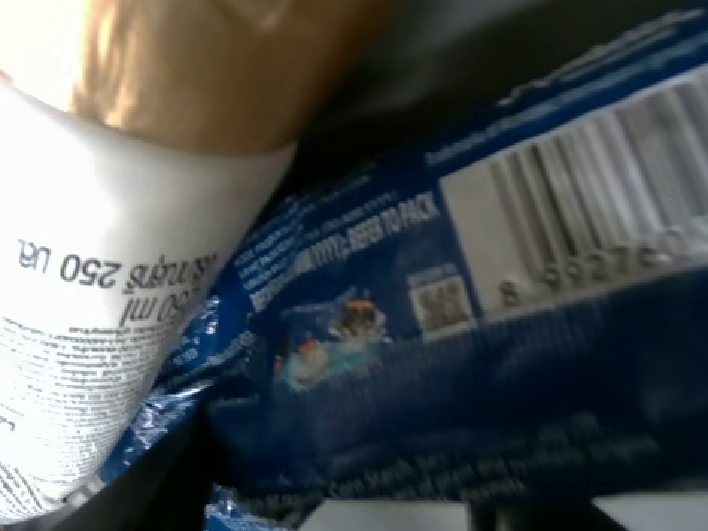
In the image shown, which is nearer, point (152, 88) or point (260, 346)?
point (152, 88)

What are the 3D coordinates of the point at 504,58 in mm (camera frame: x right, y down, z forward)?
(22, -30, 70)

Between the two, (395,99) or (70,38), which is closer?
(70,38)

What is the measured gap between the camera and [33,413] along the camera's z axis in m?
0.068

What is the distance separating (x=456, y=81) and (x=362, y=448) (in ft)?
0.179

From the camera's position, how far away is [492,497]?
0.059 meters

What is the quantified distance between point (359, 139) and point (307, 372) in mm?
39

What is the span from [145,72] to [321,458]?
53 millimetres

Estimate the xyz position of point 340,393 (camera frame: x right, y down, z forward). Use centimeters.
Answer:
(-0.2, 1.7, 6.4)

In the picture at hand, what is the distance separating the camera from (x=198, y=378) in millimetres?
81

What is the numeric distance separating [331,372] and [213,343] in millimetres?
24

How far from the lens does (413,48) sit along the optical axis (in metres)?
0.072

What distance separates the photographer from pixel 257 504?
7.4 centimetres

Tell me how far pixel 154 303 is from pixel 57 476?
0.054m

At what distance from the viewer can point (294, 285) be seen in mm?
68

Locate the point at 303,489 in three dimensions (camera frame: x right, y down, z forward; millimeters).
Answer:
(-7, 33, 70)

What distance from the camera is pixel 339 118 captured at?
80 millimetres

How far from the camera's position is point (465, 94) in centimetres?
7.4

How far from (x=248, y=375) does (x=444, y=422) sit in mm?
31

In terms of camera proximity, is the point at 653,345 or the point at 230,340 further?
the point at 230,340

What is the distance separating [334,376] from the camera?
0.212ft
